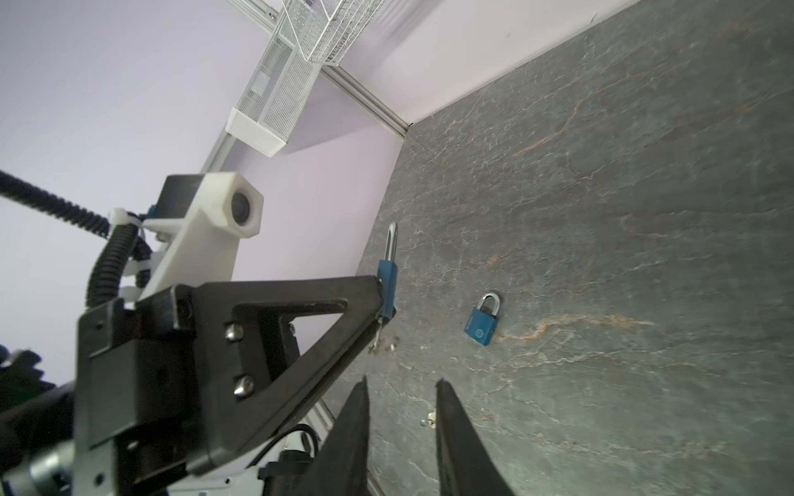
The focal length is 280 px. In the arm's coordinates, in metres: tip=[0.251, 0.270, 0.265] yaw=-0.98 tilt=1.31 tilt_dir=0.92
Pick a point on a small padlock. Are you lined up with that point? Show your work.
Small padlock: at (481, 326)
Spot straight below the gripper: (645, 444)
Offset right in the image: about -0.118 m
Offset up in the image: about 0.127 m
Image right, in the arm's axes = (cos(yaw), sin(yaw)) = (cos(-0.98), sin(-0.98)) = (0.557, -0.830)
Image up, in the arm's axes = (-sin(yaw), cos(yaw)) = (0.830, 0.557)
Move = offset right * image right + offset up * image up = -0.118 * (0.557, -0.830) + 0.127 * (0.830, 0.557) = (0.040, 0.169) m
Goal = tip + move = (0.251, 0.270) + (0.040, 0.169) = (0.291, 0.439) m
Distance to move = sqrt(0.040^2 + 0.169^2) = 0.174 m
Lined up (within 0.02 m)? 0.174 >= 0.02, so no
